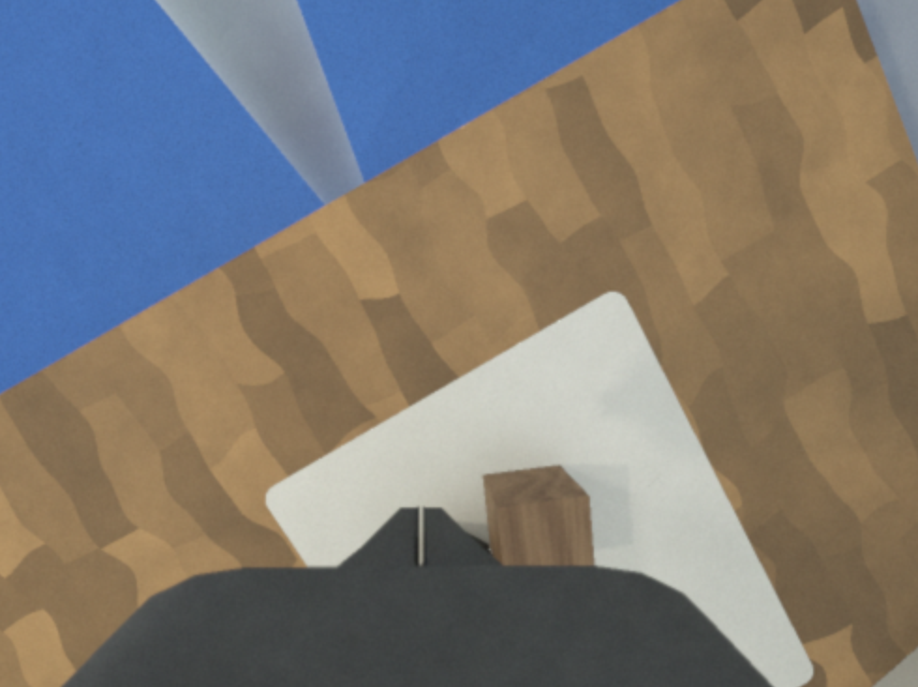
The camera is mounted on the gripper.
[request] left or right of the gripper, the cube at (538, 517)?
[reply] right
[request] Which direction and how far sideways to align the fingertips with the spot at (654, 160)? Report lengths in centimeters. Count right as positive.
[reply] 15.2
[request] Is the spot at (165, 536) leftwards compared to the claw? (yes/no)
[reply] Yes.
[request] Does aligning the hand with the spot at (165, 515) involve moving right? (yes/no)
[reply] No.
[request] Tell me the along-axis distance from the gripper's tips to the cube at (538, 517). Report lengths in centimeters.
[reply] 10.2
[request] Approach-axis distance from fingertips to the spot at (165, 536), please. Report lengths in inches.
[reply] 6.0
